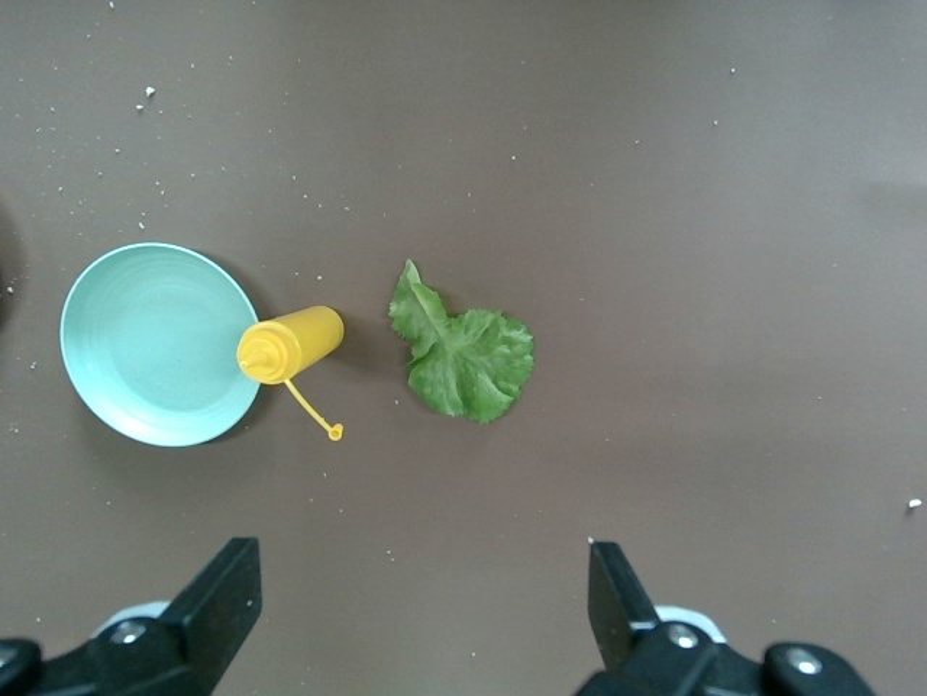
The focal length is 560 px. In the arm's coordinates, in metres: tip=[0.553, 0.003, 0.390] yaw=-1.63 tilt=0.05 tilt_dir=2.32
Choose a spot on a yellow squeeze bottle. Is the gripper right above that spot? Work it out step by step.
Yellow squeeze bottle: at (281, 347)
Spot straight below the gripper: (467, 351)
Offset right in the picture: about -0.129 m
Offset up in the picture: about 0.025 m
Picture right, in the arm's axes = (cos(yaw), sin(yaw)) = (cos(-1.63), sin(-1.63)) = (-0.059, -0.998)
Picture up, in the arm's axes = (-sin(yaw), cos(yaw)) = (0.998, -0.059)
Move = offset right * picture right + offset up * picture up = -0.129 * (-0.059, -0.998) + 0.025 * (0.998, -0.059) = (0.033, 0.127) m
Goal = tip + move = (0.553, 0.003) + (0.033, 0.127) = (0.586, 0.130) m
Length of the move = sqrt(0.033^2 + 0.127^2) = 0.131 m
Lined up (within 0.02 m)? 0.131 >= 0.02, so no
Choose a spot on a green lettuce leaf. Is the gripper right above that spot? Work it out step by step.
Green lettuce leaf: at (471, 366)
Spot straight below the gripper: (467, 351)
Offset right in the picture: about 0.005 m
Offset up in the picture: about -0.015 m
Picture right, in the arm's axes = (cos(yaw), sin(yaw)) = (cos(-1.63), sin(-1.63)) = (-0.059, -0.998)
Picture up, in the arm's axes = (-sin(yaw), cos(yaw)) = (0.998, -0.059)
Move = offset right * picture right + offset up * picture up = 0.005 * (-0.059, -0.998) + (-0.015) * (0.998, -0.059) = (-0.015, -0.004) m
Goal = tip + move = (0.553, 0.003) + (-0.015, -0.004) = (0.538, -0.001) m
Length of the move = sqrt((-0.015)^2 + (-0.004)^2) = 0.016 m
Lined up (within 0.02 m)? 0.016 < 0.02, so yes
